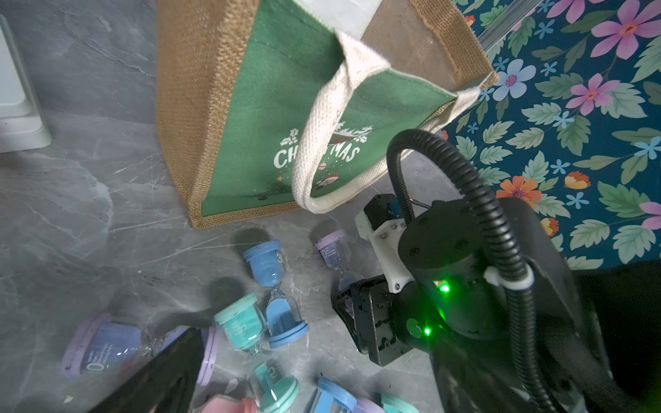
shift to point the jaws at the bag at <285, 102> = 0.9 inches left, 3.0 inches up.
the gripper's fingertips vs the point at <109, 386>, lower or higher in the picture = Higher.
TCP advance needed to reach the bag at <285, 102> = 4.1 inches.
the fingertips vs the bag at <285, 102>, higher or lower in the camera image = Lower.
